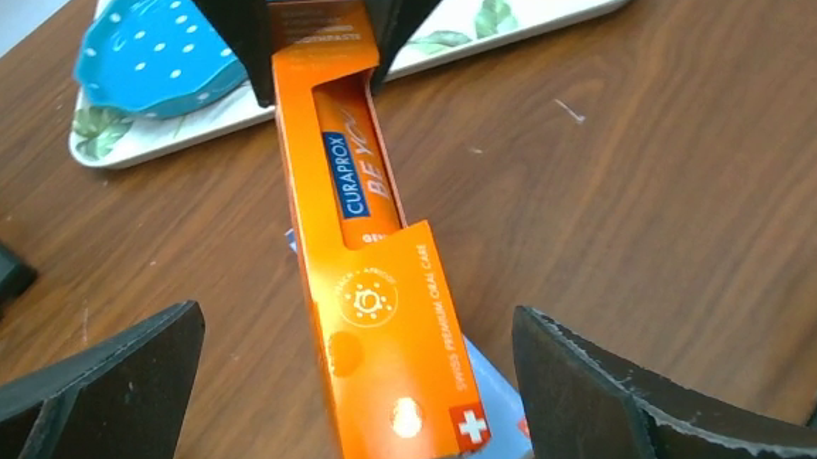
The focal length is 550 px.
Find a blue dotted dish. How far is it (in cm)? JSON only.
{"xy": [152, 61], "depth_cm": 45.3}
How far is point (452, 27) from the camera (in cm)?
39.3
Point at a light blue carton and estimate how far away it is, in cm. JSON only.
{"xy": [507, 454], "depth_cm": 22.1}
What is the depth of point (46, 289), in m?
0.380
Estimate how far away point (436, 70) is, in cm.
38.4
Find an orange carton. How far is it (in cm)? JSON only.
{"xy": [407, 408], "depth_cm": 12.9}
